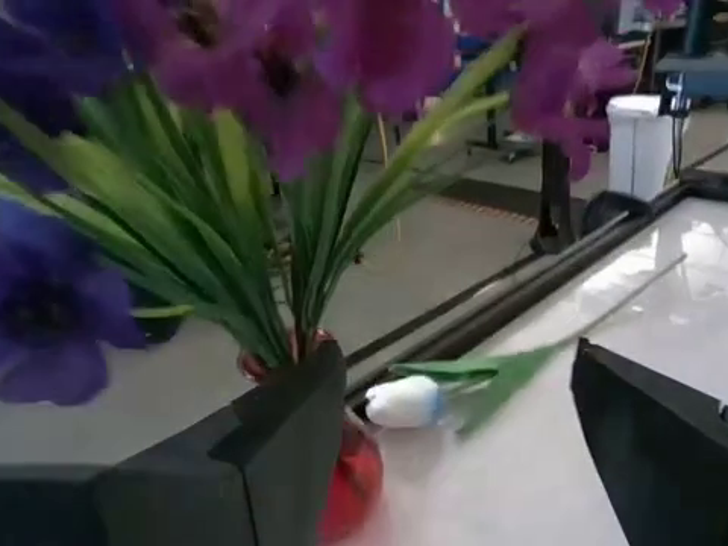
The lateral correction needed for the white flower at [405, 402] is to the left.
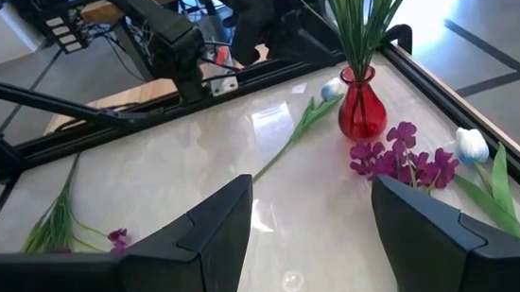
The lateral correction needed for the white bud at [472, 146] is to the right.
